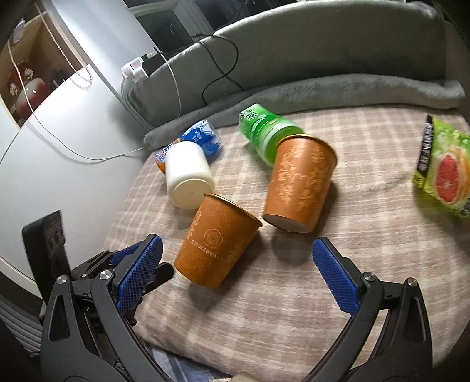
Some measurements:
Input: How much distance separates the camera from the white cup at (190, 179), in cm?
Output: 22.8
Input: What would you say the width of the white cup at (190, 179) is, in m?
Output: 0.064
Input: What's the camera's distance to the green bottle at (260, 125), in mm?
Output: 225
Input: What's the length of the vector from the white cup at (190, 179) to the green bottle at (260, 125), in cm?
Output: 11.5
